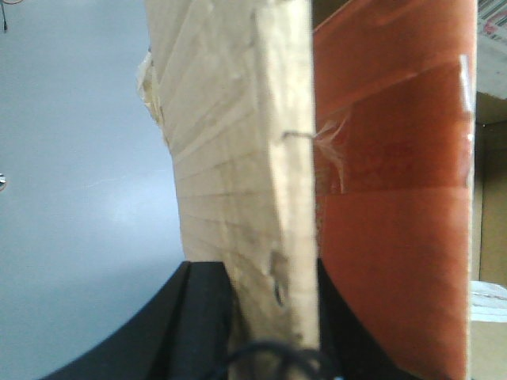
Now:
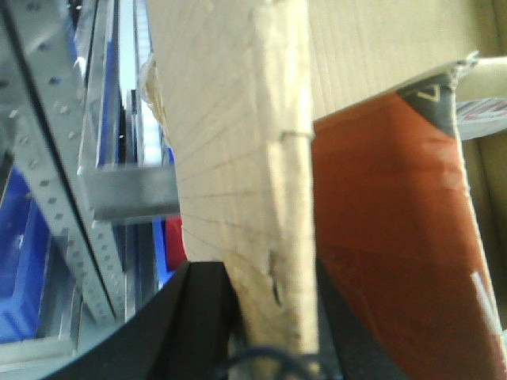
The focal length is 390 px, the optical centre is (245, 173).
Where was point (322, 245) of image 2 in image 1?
[325, 247]
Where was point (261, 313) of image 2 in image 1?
moved
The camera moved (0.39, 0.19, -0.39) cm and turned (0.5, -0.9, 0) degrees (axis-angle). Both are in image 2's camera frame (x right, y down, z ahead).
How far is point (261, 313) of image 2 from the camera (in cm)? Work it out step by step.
Same point in image 1: it moved, so can't triangulate
Depth by eye ≈ 8.1 cm
